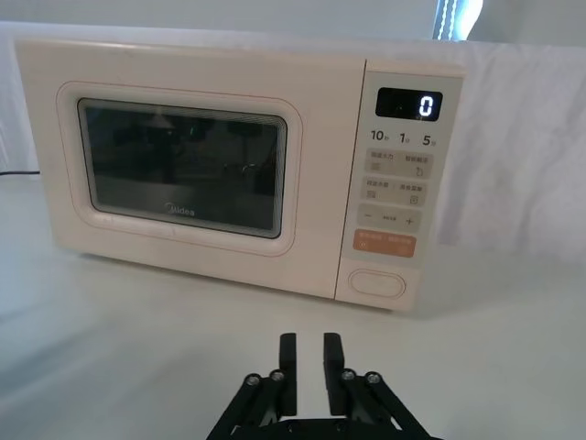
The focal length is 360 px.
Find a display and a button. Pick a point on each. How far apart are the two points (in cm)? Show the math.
Display: pixel (396, 103), depth ≈ 30.6 cm
Button: pixel (364, 281), depth ≈ 37.4 cm
Difference in the image plane ≈ 16.4 cm
Depth difference = 37.4 - 30.6 = 6.8 cm
Distance = √(difference in the image plane² + depth difference²) = √(16.4² + 6.8²) = 17.8 cm
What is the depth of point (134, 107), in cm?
35.8
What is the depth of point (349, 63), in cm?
30.4
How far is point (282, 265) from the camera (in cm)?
38.9
